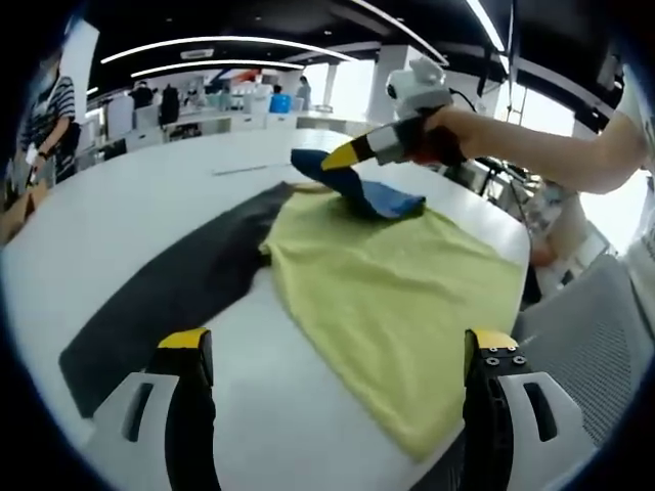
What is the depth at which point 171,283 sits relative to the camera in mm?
174

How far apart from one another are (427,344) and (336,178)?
21.9 centimetres

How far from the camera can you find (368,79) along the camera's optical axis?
4094 mm

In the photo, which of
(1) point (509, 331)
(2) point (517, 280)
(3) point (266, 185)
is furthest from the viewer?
(3) point (266, 185)

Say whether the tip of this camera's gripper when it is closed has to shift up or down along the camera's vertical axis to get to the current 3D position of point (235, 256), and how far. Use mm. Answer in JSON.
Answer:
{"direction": "up", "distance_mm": 35}

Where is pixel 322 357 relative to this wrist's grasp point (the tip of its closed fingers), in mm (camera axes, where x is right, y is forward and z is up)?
(-9, 37, -45)

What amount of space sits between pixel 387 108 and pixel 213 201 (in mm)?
4217

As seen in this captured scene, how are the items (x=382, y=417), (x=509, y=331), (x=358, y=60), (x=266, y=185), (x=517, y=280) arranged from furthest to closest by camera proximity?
(x=358, y=60)
(x=266, y=185)
(x=517, y=280)
(x=509, y=331)
(x=382, y=417)

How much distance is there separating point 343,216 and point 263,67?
269.74 inches

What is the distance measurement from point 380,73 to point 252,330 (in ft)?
15.534

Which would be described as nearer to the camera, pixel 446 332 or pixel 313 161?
pixel 446 332

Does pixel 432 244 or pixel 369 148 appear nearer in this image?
pixel 369 148

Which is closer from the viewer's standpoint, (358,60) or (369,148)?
(369,148)

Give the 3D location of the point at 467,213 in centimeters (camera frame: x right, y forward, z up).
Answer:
(32.3, 46.8, 7.1)

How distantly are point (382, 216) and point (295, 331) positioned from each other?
9.50 inches

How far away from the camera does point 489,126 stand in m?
0.187

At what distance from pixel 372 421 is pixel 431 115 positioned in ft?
1.013

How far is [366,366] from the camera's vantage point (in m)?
0.156

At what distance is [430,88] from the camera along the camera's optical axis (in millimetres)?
193

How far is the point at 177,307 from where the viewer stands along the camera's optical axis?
0.518ft

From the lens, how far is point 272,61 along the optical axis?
456.9 centimetres

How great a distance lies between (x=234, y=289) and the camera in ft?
0.637

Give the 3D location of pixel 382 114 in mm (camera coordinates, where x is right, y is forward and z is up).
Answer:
(885, 3656, 2498)

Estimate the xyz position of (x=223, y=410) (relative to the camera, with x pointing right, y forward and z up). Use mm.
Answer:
(-85, 109, -127)

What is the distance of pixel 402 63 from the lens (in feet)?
9.439

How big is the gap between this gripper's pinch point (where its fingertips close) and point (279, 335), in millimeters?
71

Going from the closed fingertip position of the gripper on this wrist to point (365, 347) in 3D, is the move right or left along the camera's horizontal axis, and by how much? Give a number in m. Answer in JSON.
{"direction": "right", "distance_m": 0.027}
